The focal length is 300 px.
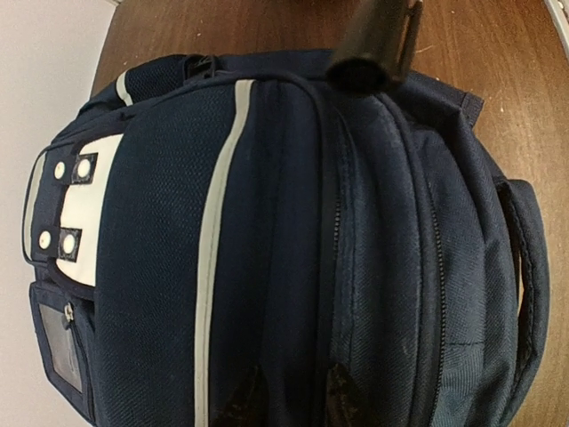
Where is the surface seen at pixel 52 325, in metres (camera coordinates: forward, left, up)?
(0.216, 0.234, -0.100)

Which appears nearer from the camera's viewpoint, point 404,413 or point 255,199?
point 404,413

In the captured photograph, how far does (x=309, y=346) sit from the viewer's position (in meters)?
0.092

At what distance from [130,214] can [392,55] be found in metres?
0.146

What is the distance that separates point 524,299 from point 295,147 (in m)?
0.131

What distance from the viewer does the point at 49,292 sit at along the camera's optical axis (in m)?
0.212

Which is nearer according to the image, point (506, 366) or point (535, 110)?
point (506, 366)

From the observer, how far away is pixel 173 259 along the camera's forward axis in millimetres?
127

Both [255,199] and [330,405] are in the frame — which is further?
[255,199]

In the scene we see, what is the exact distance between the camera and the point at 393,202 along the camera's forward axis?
3.62 inches

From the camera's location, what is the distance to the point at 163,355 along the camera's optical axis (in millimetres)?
127

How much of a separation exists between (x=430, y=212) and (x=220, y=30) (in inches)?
13.45

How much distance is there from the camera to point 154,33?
1.237 feet

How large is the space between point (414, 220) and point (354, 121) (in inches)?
1.71

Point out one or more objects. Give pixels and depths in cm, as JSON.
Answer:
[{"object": "cap", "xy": [369, 44], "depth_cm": 5.0}]

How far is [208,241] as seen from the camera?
11.6 cm

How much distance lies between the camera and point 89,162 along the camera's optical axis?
0.617ft

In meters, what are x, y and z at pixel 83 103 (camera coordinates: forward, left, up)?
(0.472, 0.424, 0.242)
